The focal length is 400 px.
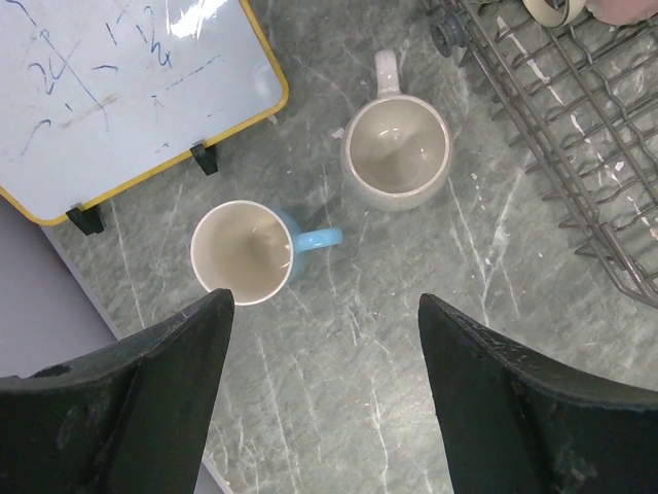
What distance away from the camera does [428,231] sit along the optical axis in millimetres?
393

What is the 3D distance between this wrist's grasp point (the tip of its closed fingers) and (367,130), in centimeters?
22.4

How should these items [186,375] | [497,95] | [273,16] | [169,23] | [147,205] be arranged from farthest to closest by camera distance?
[147,205], [273,16], [497,95], [169,23], [186,375]

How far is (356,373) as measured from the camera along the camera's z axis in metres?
0.415

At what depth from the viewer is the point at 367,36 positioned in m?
0.385

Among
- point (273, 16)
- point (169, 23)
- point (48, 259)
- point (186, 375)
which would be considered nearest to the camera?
point (186, 375)

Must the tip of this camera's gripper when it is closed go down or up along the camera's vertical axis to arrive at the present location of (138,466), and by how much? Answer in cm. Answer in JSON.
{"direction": "down", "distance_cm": 2.3}

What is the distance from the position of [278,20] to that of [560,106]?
0.282 m

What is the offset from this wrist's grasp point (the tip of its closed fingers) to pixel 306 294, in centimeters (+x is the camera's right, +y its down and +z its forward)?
(-2.3, 2.7, 26.6)

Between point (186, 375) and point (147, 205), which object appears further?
point (147, 205)

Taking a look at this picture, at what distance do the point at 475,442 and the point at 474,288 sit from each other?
31.4cm

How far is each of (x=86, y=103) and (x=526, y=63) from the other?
40.1 cm

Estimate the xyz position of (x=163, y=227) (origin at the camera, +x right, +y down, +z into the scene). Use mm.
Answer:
(-175, -23, 430)

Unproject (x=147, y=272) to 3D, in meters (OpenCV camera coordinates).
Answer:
(-0.196, 0.024, 0.437)

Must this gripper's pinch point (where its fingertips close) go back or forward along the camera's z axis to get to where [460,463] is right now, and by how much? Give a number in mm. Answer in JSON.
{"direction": "back", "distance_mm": 44}

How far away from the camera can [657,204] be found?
362mm

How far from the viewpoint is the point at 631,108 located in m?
0.358

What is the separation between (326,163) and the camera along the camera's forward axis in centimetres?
40.1

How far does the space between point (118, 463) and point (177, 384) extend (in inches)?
1.01

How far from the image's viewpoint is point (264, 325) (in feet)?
1.390

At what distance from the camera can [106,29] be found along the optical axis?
12.77 inches

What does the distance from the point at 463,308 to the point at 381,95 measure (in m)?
0.215

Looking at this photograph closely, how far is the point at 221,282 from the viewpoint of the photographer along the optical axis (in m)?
0.331

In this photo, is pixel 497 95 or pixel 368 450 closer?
pixel 497 95

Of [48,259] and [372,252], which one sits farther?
[48,259]

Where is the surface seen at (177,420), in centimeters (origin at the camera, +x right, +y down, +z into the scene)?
(-3.6, 4.1, 9.6)

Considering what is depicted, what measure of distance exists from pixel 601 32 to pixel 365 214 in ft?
0.875
